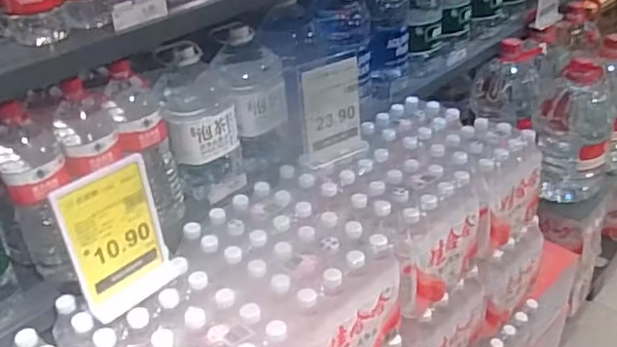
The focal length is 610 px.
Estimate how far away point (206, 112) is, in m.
1.117
